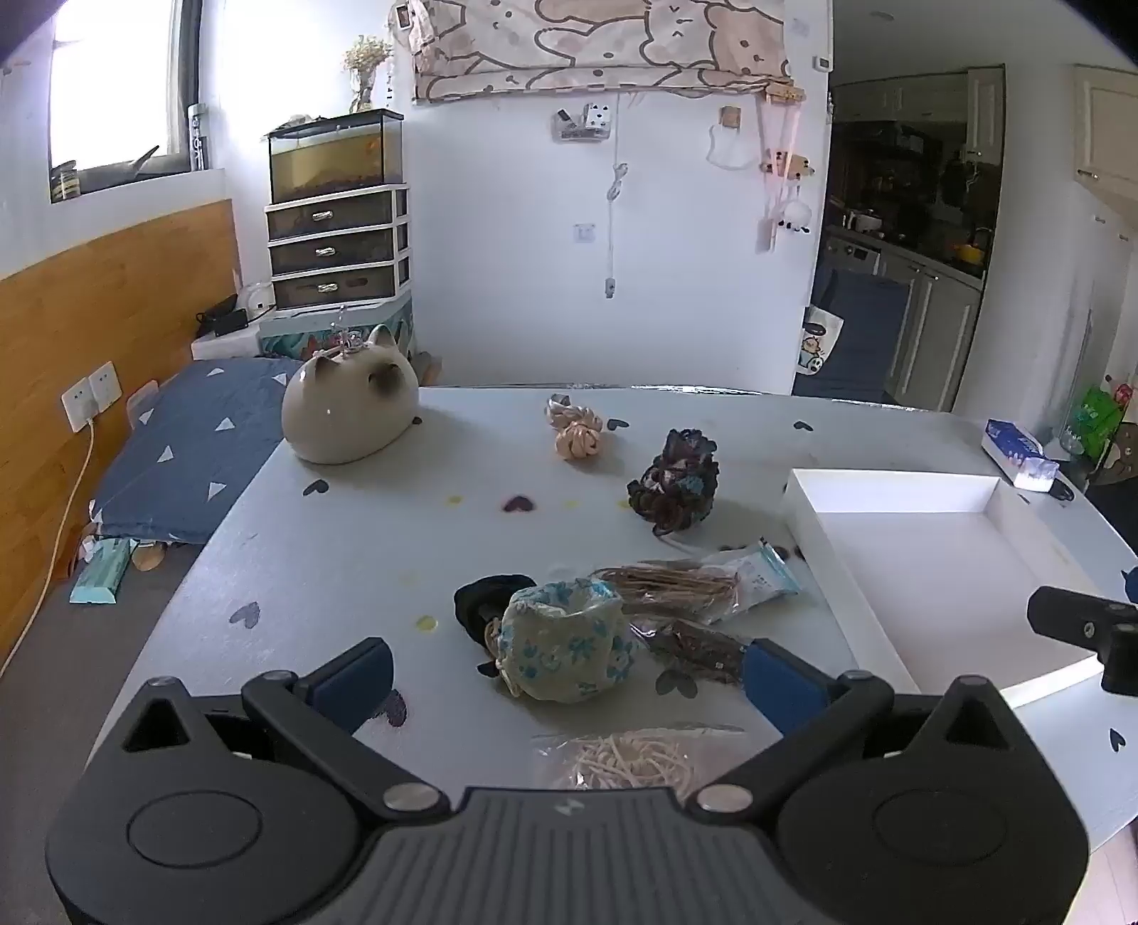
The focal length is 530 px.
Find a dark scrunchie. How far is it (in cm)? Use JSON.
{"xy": [673, 484], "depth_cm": 45.3}
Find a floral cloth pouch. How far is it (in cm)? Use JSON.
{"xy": [565, 644], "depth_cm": 30.2}
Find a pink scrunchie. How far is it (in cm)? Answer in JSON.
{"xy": [576, 430], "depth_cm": 54.4}
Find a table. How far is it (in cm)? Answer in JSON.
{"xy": [341, 526], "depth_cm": 46.5}
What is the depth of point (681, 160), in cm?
113.6
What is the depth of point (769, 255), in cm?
129.4
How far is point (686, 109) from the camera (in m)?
1.042
